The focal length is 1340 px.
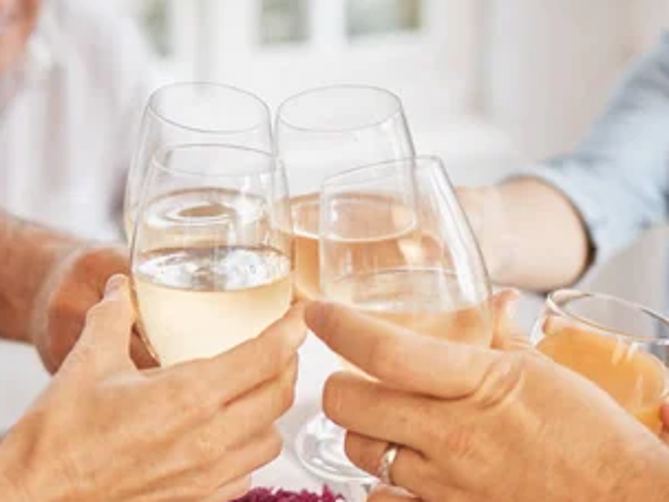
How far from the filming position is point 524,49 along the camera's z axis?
11.4 feet

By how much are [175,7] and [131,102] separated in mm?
774

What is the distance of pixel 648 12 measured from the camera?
3.42 meters

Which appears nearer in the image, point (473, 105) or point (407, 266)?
point (407, 266)

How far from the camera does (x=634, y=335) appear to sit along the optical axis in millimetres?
1081

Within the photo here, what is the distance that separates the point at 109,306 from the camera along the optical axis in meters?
0.96

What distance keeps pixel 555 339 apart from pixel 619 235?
928 mm

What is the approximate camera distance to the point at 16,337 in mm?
1599

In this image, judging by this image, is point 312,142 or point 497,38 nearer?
point 312,142

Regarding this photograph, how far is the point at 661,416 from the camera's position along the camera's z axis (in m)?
1.07

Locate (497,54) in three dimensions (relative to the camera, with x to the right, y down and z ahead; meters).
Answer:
(0.44, -0.53, 3.59)

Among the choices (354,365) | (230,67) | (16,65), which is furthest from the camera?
(230,67)

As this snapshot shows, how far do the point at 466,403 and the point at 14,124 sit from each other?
174 cm

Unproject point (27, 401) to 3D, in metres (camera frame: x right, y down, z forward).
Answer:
(-0.39, 0.19, 1.69)

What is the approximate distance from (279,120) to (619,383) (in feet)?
1.09

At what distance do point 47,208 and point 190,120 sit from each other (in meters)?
1.39

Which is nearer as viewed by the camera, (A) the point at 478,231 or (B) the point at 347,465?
(B) the point at 347,465

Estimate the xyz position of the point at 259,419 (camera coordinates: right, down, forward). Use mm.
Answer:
(-51, 115, 916)

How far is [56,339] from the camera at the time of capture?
4.31 ft

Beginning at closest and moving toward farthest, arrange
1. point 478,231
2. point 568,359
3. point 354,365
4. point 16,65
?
point 354,365, point 568,359, point 478,231, point 16,65

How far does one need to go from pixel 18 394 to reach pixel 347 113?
840 mm

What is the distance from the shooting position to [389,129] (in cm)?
102

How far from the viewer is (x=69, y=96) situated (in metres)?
2.52
